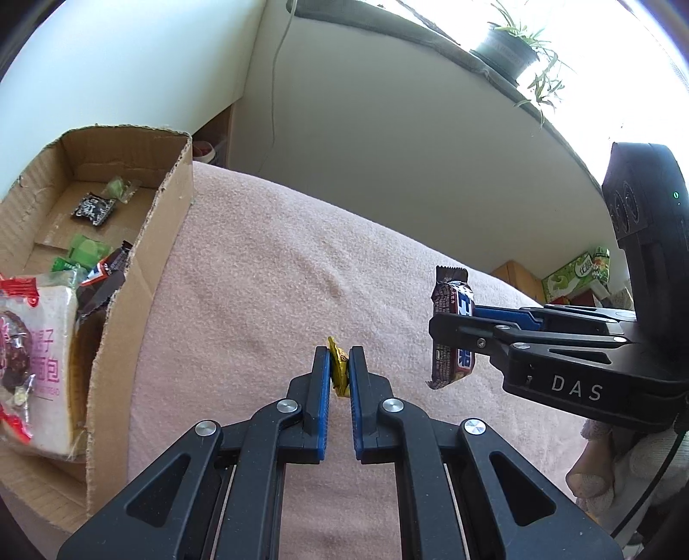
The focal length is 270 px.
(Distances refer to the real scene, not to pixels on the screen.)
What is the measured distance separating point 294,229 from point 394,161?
484mm

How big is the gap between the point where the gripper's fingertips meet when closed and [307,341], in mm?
48

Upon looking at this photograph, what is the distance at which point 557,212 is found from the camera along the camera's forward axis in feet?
1.832

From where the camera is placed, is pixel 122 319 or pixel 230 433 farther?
pixel 122 319

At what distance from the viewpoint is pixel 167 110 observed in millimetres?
277

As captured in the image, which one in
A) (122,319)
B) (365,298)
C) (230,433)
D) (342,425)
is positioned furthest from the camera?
(365,298)

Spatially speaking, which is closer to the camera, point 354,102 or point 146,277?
point 146,277

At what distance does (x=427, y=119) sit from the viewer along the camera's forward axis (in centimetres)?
47.2

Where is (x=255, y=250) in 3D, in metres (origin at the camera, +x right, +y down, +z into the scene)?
(-0.062, -0.026, 0.189)

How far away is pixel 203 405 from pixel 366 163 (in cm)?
61.9

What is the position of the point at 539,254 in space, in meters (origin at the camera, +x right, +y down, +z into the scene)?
(0.685, -0.108, 0.713)

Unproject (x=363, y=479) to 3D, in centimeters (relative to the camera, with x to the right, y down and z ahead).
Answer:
(1.6, 12.9, 14.1)

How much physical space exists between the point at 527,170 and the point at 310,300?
2.148ft

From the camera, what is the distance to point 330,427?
152 millimetres

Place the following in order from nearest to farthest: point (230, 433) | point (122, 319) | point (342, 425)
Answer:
1. point (230, 433)
2. point (122, 319)
3. point (342, 425)

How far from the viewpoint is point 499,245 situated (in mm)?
734

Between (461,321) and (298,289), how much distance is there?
0.368 ft

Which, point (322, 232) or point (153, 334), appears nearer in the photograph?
point (153, 334)

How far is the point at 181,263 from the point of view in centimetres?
16.5

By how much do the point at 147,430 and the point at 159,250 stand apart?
0.369 ft

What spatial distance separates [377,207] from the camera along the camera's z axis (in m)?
0.716

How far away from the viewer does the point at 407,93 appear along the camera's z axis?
0.429 m

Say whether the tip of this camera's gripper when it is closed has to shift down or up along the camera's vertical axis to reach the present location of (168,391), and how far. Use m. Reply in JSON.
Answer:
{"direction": "down", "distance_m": 0.029}

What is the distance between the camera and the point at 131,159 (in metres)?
0.150

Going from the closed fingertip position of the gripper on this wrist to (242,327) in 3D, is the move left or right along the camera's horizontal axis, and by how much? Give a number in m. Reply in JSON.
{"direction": "left", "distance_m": 0.063}

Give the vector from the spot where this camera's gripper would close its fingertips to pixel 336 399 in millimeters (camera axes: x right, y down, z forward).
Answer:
(-2, 40, 32)

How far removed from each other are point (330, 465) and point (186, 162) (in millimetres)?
218
